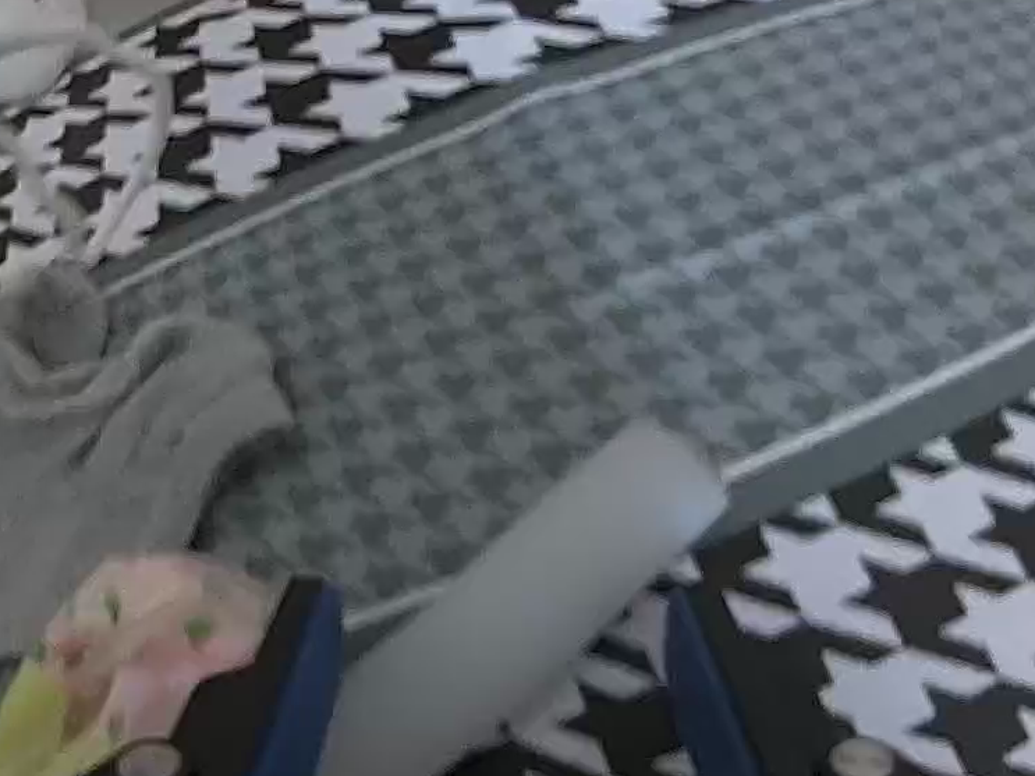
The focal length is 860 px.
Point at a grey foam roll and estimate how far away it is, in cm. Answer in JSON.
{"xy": [496, 638], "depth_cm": 11.9}
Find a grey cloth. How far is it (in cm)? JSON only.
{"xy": [55, 443], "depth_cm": 16.3}
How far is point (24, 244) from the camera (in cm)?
21.8
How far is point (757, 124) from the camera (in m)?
0.175
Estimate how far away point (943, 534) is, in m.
0.122
